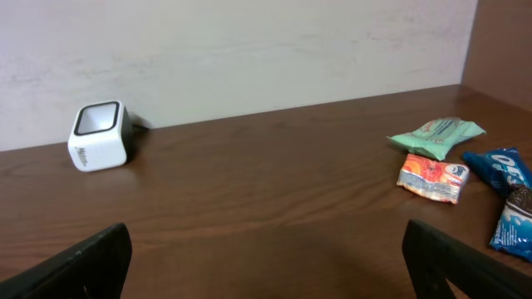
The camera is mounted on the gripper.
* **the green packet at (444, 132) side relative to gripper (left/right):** right
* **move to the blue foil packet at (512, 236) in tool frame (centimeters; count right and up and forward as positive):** (24.6, -11.8, 13.5)
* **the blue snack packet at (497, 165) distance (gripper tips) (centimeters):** 38.2
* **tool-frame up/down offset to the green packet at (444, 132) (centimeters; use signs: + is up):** -7.5
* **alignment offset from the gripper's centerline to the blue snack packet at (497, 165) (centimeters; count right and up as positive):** (29.3, -8.8)
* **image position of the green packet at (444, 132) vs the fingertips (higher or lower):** higher
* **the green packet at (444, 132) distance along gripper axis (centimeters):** 30.9
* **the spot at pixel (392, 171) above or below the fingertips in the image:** above
